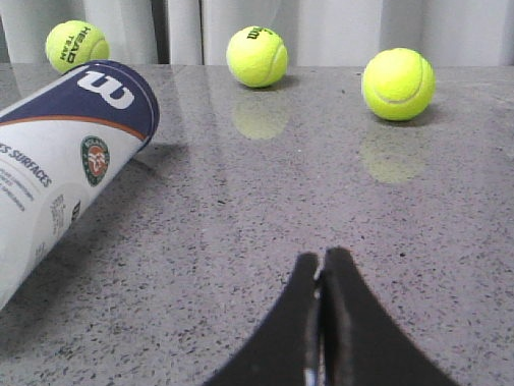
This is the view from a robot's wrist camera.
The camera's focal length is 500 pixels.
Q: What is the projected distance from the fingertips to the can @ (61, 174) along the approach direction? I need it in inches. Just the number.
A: 5.8
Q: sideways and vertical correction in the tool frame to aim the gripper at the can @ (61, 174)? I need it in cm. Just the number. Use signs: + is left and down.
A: 14.2, 3.5
